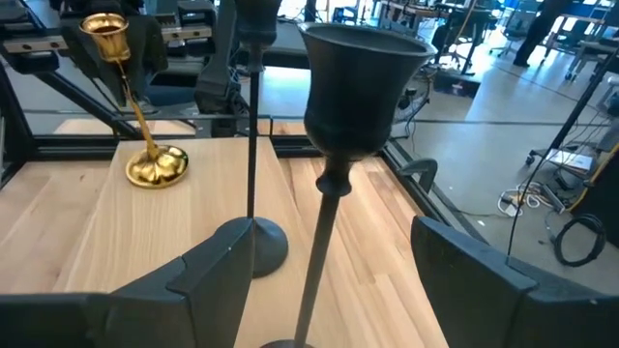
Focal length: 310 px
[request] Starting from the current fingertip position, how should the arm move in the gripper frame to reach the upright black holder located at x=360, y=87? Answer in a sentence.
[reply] It's 0.002 m right, 0.050 m up and 0.022 m back.
